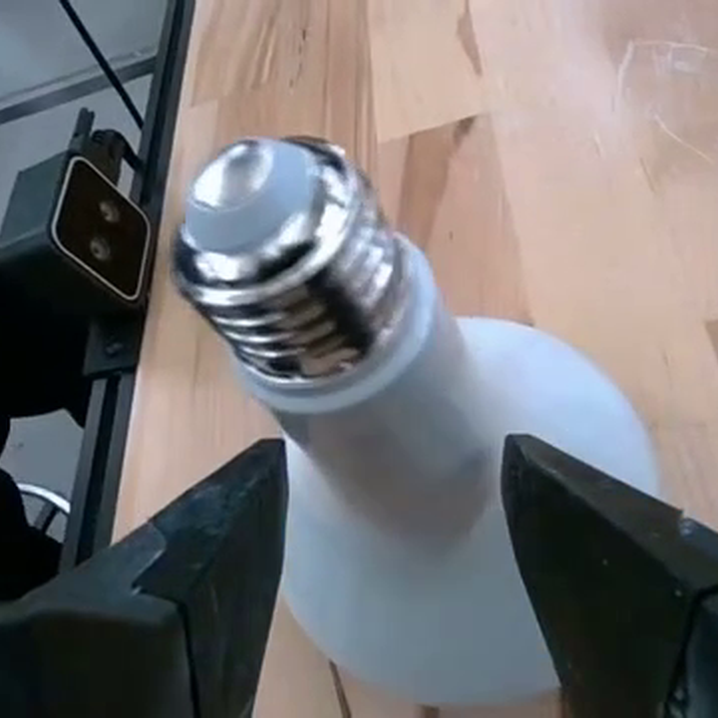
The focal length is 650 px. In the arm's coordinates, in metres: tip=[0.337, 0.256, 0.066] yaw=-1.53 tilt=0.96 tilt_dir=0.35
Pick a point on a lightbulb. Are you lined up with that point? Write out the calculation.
Lightbulb: at (393, 479)
Where the gripper would land, going straight down: (405, 470)
Error right in the image ≈ -0.001 m
Error up in the image ≈ -0.002 m
Image right, in the arm's axes = (cos(yaw), sin(yaw)) = (cos(-1.53), sin(-1.53)) = (0.041, -0.999)
Image up, in the arm's axes = (-sin(yaw), cos(yaw)) = (0.999, 0.041)
Move = error right · image right + error up · image up = -0.001 · (0.041, -0.999) + (-0.002) · (0.999, 0.041) = (-0.002, 0.001) m
New position = tip + move = (0.337, 0.256) + (-0.002, 0.001) = (0.335, 0.257) m
Length of the move = √((-0.002)² + 0.001²) = 0.002 m
Lined up (within 0.02 m)? 0.002 < 0.02, so yes
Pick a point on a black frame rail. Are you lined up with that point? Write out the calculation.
Black frame rail: at (98, 467)
Where the gripper would land, going straight down: (405, 470)
Error right in the image ≈ -0.131 m
Error up in the image ≈ 0.042 m
Image right, in the arm's axes = (cos(yaw), sin(yaw)) = (cos(-1.53), sin(-1.53)) = (0.041, -0.999)
Image up, in the arm's axes = (-sin(yaw), cos(yaw)) = (0.999, 0.041)
Move = error right · image right + error up · image up = -0.131 · (0.041, -0.999) + 0.042 · (0.999, 0.041) = (0.037, 0.133) m
New position = tip + move = (0.337, 0.256) + (0.037, 0.133) = (0.374, 0.389) m
Length of the move = √(0.037² + 0.133²) = 0.138 m
Lined up (within 0.02 m)? 0.138 ≥ 0.02, so no
